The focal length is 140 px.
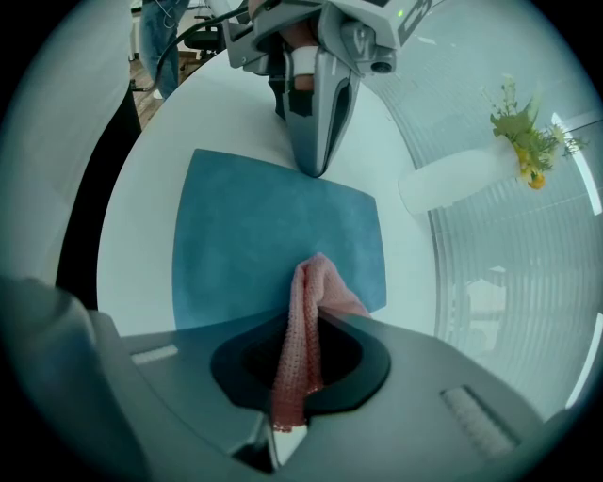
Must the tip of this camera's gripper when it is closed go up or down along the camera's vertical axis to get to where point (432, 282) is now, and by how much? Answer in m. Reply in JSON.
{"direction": "down", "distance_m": 0.073}

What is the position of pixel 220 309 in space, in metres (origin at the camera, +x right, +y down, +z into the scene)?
(-0.058, 0.048, 0.084)

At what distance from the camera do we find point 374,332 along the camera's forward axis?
0.205 feet

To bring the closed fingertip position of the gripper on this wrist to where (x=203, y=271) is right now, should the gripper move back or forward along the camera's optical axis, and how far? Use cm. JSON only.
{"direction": "back", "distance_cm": 2.4}

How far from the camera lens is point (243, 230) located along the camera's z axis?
10.2cm

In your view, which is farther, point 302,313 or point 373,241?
point 373,241

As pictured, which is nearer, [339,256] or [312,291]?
[312,291]

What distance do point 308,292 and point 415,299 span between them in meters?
0.28

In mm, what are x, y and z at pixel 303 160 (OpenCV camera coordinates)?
(-1, -76, 127)

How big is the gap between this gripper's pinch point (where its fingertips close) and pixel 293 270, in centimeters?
2.9

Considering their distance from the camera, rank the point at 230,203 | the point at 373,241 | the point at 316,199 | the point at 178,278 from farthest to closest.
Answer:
1. the point at 373,241
2. the point at 316,199
3. the point at 230,203
4. the point at 178,278

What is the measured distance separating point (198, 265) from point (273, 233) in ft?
0.20

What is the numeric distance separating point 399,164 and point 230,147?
1.309 feet

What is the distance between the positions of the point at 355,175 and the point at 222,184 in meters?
0.18

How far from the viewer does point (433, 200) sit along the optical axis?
0.748ft

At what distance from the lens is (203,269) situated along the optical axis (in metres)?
0.08

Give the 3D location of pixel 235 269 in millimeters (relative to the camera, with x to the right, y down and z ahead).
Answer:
(-50, 22, 94)

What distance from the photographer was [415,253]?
266 millimetres

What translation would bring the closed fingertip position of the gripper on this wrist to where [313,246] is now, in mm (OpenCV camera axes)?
(15, -46, 24)

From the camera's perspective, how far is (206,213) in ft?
0.29

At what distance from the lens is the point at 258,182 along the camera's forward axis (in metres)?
0.11

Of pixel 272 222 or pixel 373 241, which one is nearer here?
pixel 272 222

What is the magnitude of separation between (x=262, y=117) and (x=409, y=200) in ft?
1.02

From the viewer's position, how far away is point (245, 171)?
4.27 inches

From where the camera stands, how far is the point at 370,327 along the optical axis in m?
0.07

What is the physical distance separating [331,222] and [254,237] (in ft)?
0.26

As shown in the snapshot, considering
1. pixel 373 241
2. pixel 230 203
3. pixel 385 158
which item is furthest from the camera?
pixel 385 158
